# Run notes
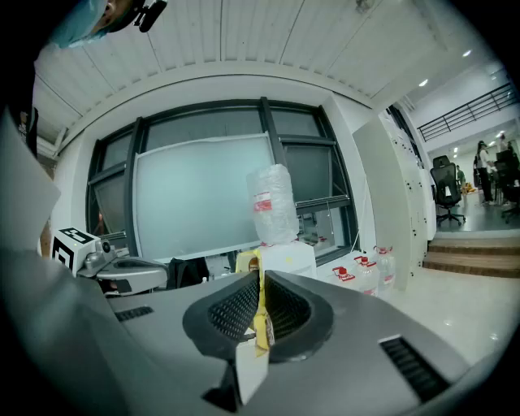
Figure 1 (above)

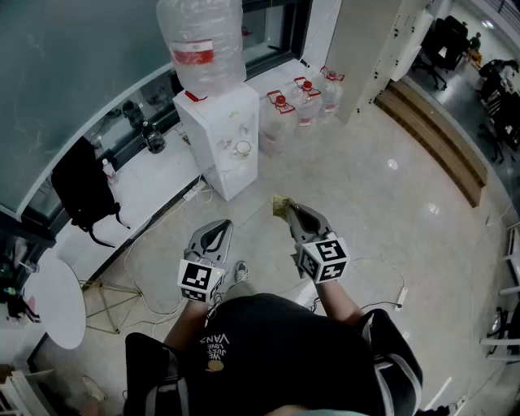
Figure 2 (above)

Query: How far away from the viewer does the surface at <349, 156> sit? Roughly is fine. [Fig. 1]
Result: Its depth is about 1377 millimeters.
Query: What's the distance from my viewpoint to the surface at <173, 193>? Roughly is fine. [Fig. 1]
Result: About 1141 millimeters from the camera.
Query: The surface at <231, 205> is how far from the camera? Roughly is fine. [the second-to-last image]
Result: About 1246 millimeters.
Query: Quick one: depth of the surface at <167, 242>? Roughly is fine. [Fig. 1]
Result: The surface at <167, 242> sits about 1081 millimeters away.
